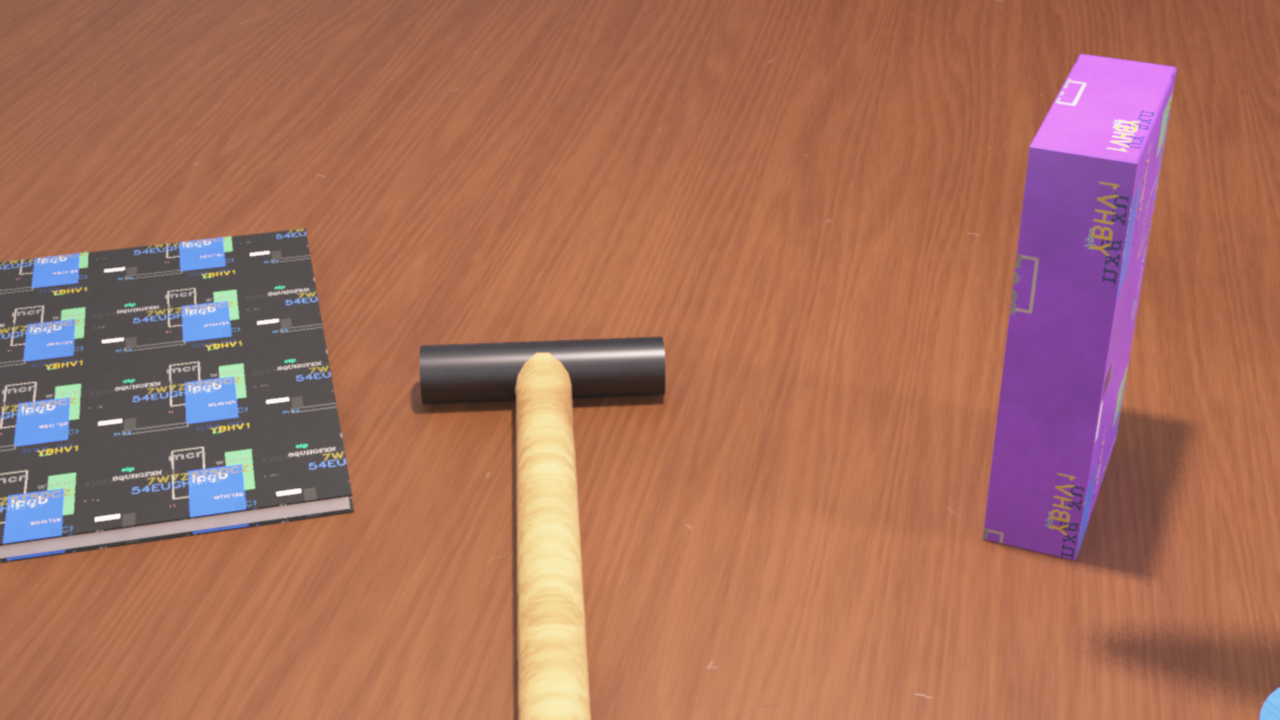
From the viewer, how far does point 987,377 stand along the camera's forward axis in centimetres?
81.7

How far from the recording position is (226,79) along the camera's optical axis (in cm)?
113.3

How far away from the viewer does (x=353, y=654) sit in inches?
25.70

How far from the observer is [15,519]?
27.96 inches

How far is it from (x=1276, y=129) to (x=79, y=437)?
2.343 ft

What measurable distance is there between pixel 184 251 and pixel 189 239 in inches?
1.33

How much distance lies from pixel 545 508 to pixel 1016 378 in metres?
0.19

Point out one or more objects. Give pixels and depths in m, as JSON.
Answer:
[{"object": "hammer", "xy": [546, 485], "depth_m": 0.701}]

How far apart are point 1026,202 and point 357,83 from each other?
602 millimetres

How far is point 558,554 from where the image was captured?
66.3 centimetres

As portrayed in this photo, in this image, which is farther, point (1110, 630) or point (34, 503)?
point (34, 503)

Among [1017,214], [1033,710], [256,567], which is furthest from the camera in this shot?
[1017,214]

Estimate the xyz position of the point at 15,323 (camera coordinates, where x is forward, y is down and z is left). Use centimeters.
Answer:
(84.6, -1.8, 30.1)

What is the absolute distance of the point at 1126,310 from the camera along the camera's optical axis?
687mm

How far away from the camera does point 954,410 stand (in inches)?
31.23

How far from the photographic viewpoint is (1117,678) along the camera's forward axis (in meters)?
0.64

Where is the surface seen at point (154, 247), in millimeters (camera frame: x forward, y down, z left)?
(913, -59, 253)

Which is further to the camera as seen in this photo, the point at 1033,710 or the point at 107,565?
the point at 107,565
